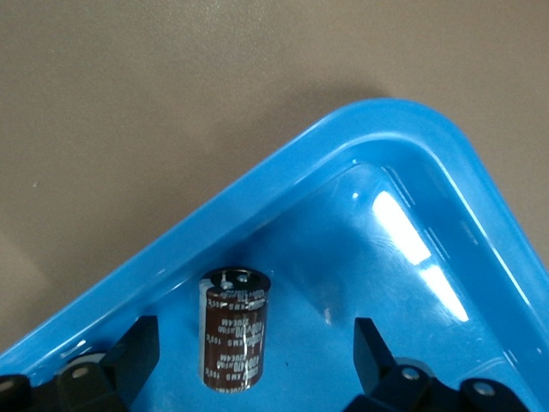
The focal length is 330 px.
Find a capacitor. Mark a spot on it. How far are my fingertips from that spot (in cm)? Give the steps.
Where the fingertips would meet: at (256, 335), depth ≈ 16.4 cm
Capacitor: at (233, 330), depth ≈ 13.3 cm
Forward = object depth − fingertip depth = 13.3 − 16.4 = -3.1 cm
Right of the fingertips ≈ -0.7 cm
Down from the fingertips ≈ -1.4 cm
Distance = √(forward² + right² + down²) = √((-3.1)² + (-0.7)² + (-1.4)²) = 3.5 cm
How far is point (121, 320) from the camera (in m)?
0.156
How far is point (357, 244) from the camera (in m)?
0.152
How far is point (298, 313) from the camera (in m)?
0.162
